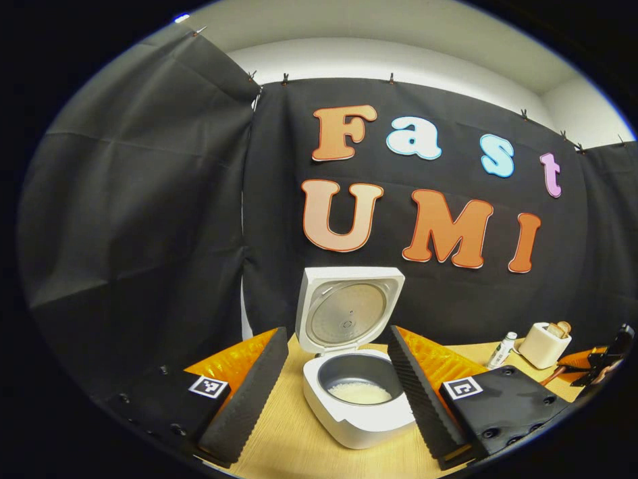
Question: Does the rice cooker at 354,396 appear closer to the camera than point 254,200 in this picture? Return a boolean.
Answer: true

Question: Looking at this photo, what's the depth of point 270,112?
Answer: 90.7 cm

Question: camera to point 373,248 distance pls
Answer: 81.9 cm

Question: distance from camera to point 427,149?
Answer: 74.1 cm

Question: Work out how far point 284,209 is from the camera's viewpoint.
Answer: 93.3 cm

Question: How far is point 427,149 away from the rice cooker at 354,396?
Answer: 99.2 cm

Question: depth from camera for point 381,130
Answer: 79.1 cm

